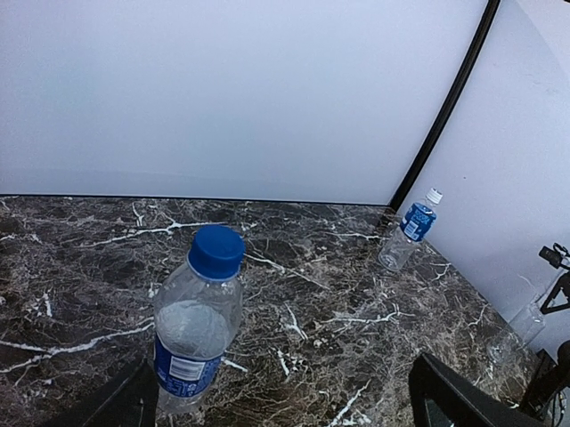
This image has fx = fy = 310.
Is the bottle seen at (199, 298) left or right of the gripper, and by how much?

50 millimeters to the left

Q: how far are the fingertips from the blue cap?

88 millimeters

How far ahead, along the approach direction, is the bottle seen at (199, 298) from the gripper fingers?

76 millimeters

